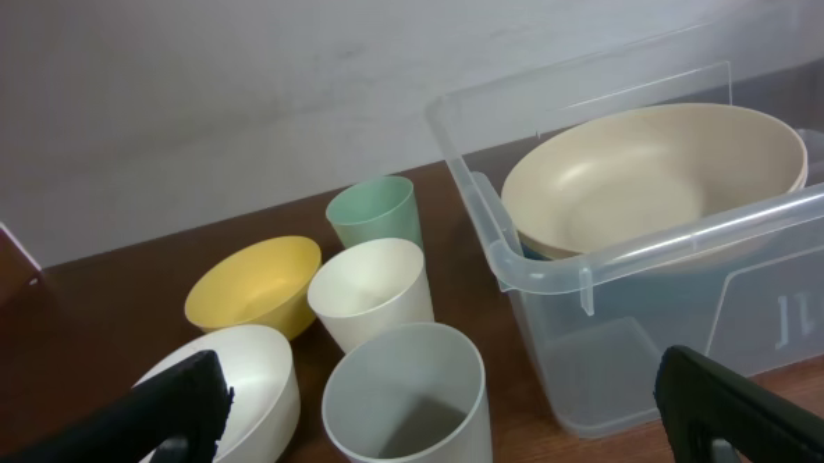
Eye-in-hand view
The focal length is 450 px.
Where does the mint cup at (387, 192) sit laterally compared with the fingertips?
Left: 2.1 inches.
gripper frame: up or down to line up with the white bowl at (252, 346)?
Down.
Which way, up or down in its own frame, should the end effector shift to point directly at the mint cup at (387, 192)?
Down.
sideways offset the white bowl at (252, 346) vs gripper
Left: 5.5 inches.
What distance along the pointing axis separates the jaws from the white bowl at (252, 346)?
7.1 inches.
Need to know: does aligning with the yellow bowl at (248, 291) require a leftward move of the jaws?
Yes.
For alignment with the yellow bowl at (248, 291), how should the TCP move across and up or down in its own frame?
Left: 7.5 inches and down: 7.2 inches.
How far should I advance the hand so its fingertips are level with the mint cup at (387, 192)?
11.6 inches.
